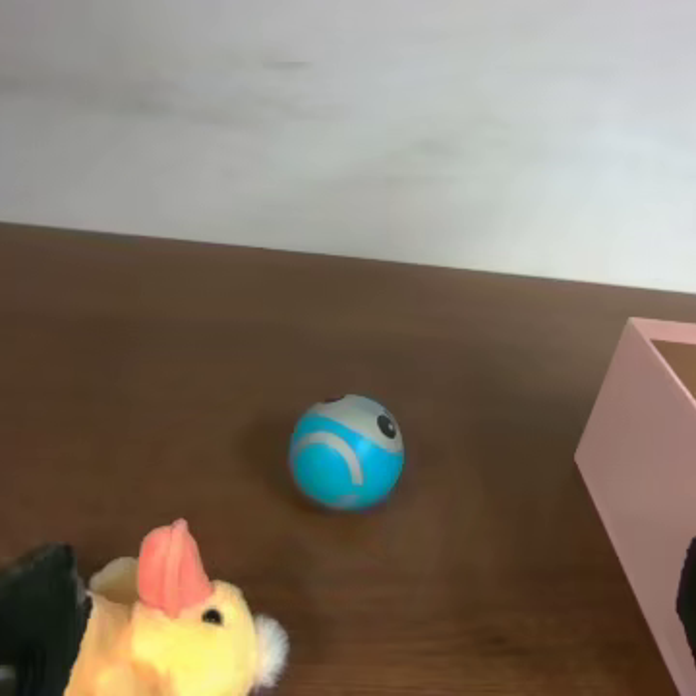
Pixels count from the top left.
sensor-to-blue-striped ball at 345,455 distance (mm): 297
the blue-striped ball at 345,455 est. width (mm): 55
